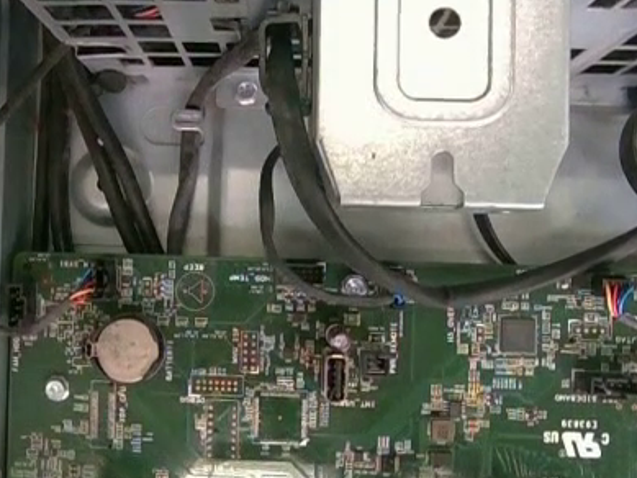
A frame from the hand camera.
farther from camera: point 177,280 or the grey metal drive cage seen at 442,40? point 177,280
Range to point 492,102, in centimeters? 12.8cm
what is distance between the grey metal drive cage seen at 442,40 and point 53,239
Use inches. 5.9in
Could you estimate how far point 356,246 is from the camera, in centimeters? 15.3cm
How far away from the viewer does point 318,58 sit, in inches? 5.0in
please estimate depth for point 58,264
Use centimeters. 20.3cm
